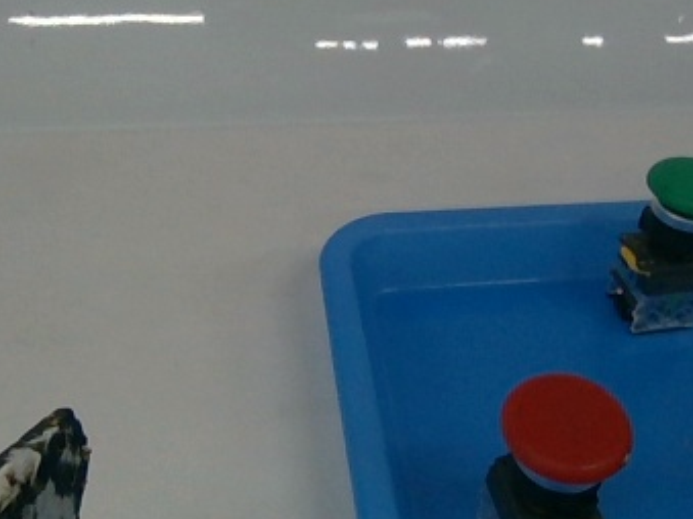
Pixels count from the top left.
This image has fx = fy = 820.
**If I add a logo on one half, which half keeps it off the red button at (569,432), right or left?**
left

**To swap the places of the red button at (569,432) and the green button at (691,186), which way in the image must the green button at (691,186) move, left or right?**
left

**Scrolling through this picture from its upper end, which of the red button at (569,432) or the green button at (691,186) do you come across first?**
the green button

